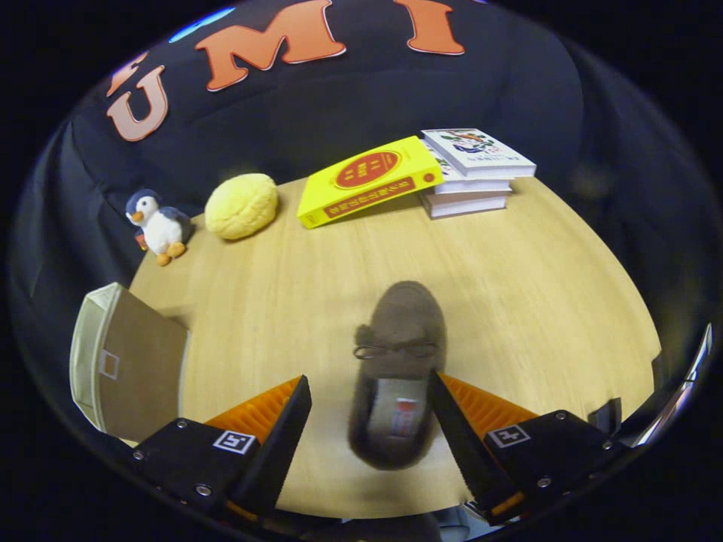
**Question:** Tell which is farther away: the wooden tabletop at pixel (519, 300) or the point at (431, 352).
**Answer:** The wooden tabletop at pixel (519, 300).

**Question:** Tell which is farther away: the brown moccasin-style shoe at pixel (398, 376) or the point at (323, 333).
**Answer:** The point at (323, 333).

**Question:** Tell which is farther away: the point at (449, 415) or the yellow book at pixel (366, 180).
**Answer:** The yellow book at pixel (366, 180).

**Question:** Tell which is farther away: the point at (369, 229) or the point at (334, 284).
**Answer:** The point at (369, 229).

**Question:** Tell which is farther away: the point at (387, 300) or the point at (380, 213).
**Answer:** The point at (380, 213).

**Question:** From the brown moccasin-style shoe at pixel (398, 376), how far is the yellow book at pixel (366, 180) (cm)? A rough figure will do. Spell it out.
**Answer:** Thirty-six centimetres.

